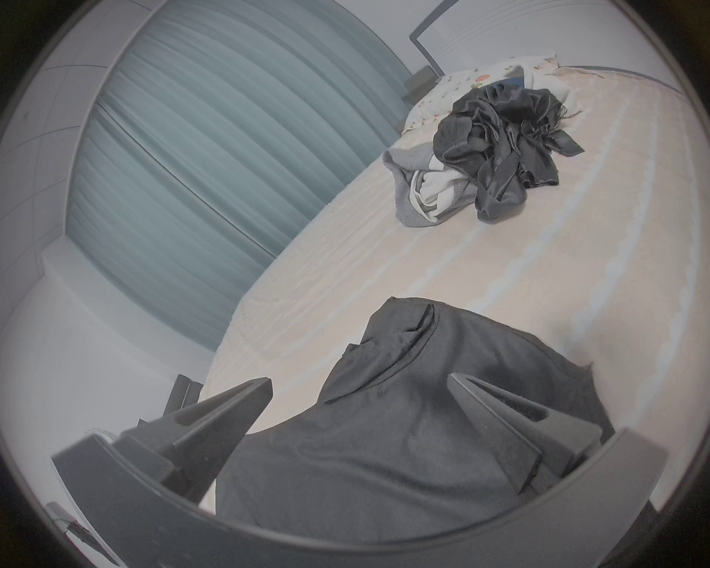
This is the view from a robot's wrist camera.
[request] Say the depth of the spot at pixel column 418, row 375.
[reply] 15.6 centimetres
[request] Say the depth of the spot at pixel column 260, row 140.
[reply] 99.9 centimetres
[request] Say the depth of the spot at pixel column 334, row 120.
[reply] 102.3 centimetres
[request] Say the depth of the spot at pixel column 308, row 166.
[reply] 116.4 centimetres
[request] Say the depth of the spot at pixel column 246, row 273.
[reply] 152.4 centimetres
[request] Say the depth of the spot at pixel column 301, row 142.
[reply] 106.4 centimetres
